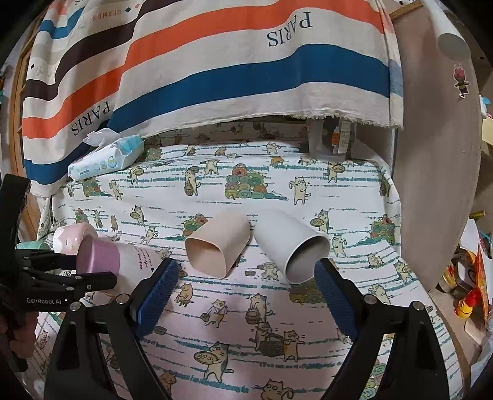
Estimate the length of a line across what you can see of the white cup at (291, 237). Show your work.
Actual span ~ 7.2 cm
Edge pixels: (276, 266), (300, 222)
Apparent span = sqrt((300 - 276)**2 + (266 - 222)**2) = 50 px
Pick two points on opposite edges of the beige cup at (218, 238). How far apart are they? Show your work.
Actual span ~ 11.9 cm
Edge pixels: (197, 269), (236, 212)
Apparent span = sqrt((236 - 197)**2 + (269 - 212)**2) = 69 px
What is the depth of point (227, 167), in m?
0.327
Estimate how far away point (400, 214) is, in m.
0.278
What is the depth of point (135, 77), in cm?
28.4
